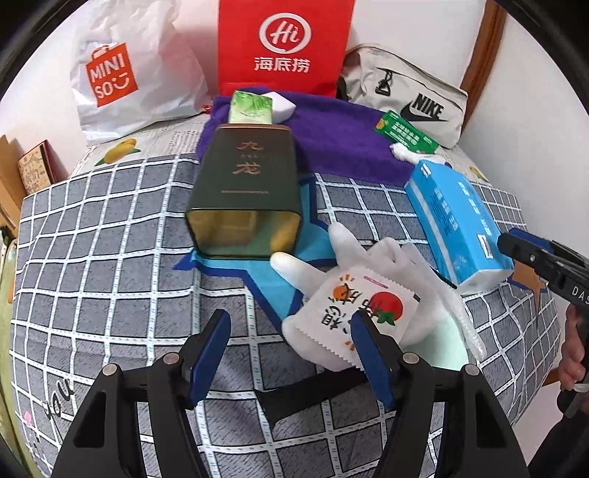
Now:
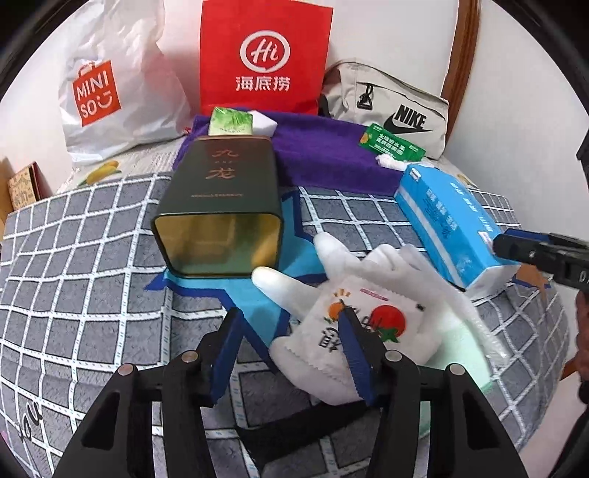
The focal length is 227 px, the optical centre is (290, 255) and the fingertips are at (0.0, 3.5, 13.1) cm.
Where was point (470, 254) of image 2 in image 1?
[466, 255]
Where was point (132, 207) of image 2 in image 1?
[156, 189]
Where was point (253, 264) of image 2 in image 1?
[272, 249]
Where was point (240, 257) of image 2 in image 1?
[260, 242]
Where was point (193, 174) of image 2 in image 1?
[221, 167]
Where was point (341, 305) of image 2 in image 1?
[345, 288]
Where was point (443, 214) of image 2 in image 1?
[446, 213]
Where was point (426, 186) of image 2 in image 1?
[434, 184]
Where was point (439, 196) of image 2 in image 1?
[445, 196]
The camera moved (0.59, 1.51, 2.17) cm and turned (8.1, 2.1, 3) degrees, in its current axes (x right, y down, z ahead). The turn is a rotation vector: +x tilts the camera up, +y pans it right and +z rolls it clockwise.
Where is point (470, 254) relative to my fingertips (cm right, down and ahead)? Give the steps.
Match in image 1: (466, 255)
Lens distortion: too large to triangulate
Depth by eye ≈ 14.5 cm
Right of the camera ≈ 14.9 cm
Down from the camera ≈ -0.1 cm
Offset = (right, down, depth) - fingertips = (14.9, -0.1, 14.5) - (0.0, 3.5, 13.1) = (14.9, -3.6, 1.4) cm
Between the fingers? no
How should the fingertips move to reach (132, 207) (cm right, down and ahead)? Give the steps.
Match in image 1: (156, 189)
Lens distortion: large, but it mostly cancels out here
Corrected for the turn = (156, 189) rotated by (-8.1, -2.1, -3) degrees = (146, 229)
Disparity in y = 229 - 207 = 22 px
Pixels from centre = 229 - 255 = -26 px
Depth = (focal length × move down - pixels from centre × move ahead) / disparity = (227 × 1.51 - (-26) × 2.17) / 22 = (342.77 - (-56.42)) / 22 = 399.19 / 22 = 18.1 cm
Right of the camera ≈ -15.7 cm
Down from the camera ≈ -4.8 cm
Offset = (right, down, depth) - fingertips = (-15.7, -4.8, 18.1) - (0.0, 3.5, 13.1) = (-15.7, -8.3, 5.0) cm
Between the fingers? no
